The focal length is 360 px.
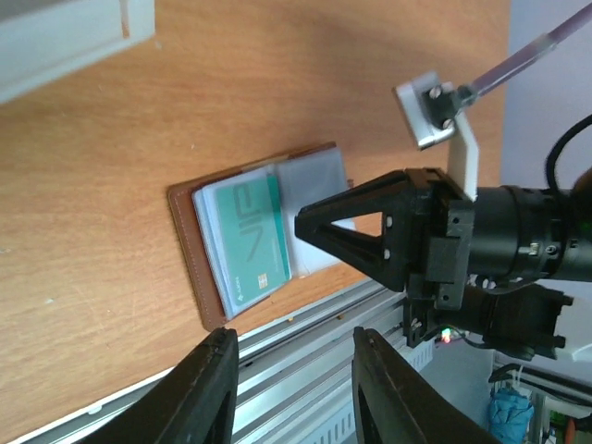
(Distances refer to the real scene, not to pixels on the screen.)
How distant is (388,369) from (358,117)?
1.013 ft

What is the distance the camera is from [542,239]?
0.201 m

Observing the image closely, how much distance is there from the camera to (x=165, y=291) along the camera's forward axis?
0.228 m

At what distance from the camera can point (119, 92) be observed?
0.645 ft

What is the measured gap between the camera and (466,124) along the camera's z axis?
199 mm

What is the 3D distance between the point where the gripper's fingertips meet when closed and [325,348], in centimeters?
27.4

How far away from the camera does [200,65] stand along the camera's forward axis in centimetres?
22.9

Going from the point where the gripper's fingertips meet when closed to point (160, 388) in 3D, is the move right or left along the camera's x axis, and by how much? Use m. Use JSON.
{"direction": "left", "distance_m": 0.024}

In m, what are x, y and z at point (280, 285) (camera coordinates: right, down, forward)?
(-0.010, 0.052, 0.287)

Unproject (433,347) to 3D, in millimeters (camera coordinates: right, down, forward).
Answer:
(204, 186, 524)

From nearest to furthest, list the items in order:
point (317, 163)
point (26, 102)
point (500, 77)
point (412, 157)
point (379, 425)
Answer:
point (379, 425) → point (26, 102) → point (500, 77) → point (317, 163) → point (412, 157)

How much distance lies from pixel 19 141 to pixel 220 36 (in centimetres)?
13.5

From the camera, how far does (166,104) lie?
0.709ft

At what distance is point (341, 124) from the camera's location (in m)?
0.332

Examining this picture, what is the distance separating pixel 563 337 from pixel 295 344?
290mm

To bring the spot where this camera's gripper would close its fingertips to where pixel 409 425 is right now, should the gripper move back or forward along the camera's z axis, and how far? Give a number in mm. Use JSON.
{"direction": "back", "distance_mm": 39}

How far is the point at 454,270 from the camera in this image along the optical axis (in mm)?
192

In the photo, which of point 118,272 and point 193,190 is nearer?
point 118,272

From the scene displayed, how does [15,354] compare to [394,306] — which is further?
[394,306]

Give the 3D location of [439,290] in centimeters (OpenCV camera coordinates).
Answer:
(8.0, 3.9, 19.7)

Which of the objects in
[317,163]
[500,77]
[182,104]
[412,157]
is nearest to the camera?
[500,77]

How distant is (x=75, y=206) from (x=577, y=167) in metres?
0.747

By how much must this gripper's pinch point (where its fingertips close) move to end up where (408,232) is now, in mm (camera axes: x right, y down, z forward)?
(66, -26, 115)

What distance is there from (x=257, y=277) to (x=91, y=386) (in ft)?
0.399

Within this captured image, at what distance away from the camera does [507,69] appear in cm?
19.0

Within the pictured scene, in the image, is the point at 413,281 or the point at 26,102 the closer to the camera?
the point at 26,102
